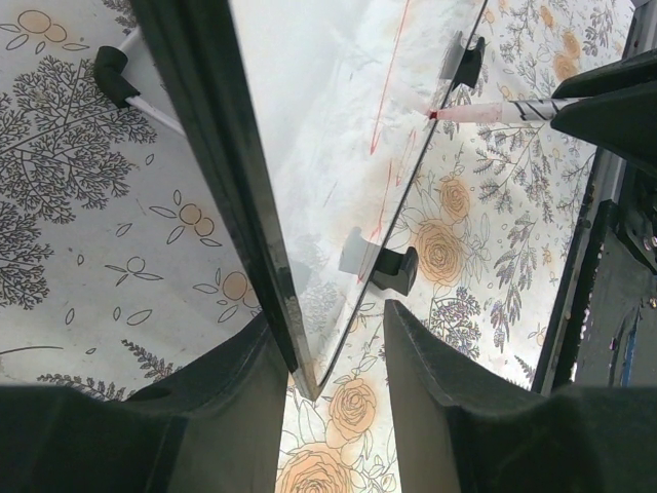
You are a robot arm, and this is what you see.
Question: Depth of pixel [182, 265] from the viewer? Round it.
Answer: Estimated at 7in.

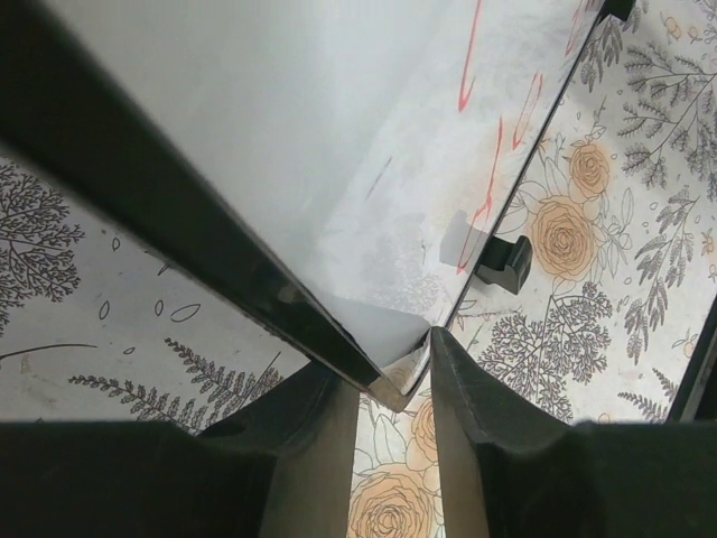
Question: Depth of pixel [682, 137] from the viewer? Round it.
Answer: Estimated at 10in.

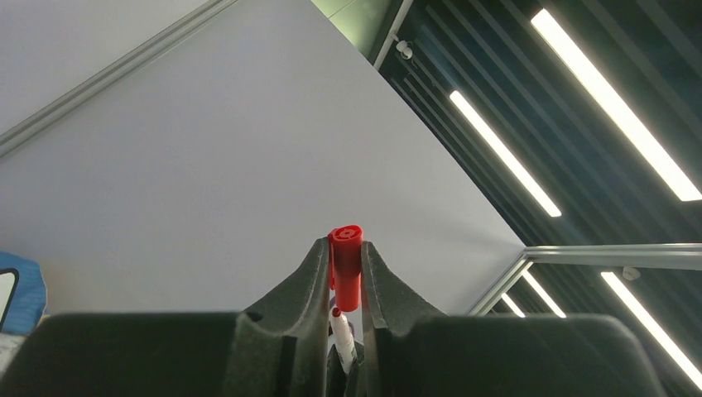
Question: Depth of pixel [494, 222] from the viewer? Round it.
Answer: Estimated at 37in.

